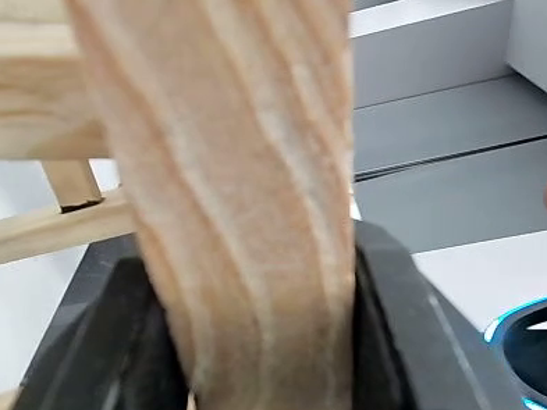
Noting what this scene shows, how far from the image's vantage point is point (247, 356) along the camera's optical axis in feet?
0.222

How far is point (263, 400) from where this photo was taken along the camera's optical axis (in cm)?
7.2

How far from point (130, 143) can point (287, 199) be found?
24 millimetres

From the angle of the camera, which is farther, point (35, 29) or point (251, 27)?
point (35, 29)

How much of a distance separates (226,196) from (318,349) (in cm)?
3.0

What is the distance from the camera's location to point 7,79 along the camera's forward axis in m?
0.076

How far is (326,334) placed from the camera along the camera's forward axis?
6.8 cm

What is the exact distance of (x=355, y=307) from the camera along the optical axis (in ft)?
0.221

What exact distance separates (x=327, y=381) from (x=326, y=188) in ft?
0.111

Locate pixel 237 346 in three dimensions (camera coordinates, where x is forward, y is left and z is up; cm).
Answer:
(6.7, 0.6, -2.3)

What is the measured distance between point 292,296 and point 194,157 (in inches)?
1.02

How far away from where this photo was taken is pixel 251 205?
0.200ft

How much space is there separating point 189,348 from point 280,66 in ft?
0.148

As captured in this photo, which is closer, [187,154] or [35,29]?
[187,154]

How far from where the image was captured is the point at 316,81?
6.0 centimetres

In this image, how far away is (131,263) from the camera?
0.068 meters

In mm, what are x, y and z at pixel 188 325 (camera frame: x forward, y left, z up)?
(64, 13, -19)

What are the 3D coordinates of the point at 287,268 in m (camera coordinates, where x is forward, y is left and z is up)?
(0.063, -0.002, -0.010)

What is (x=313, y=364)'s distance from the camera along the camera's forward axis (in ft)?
0.229

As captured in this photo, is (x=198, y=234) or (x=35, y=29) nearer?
(x=198, y=234)

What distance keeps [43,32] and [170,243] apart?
0.058 m
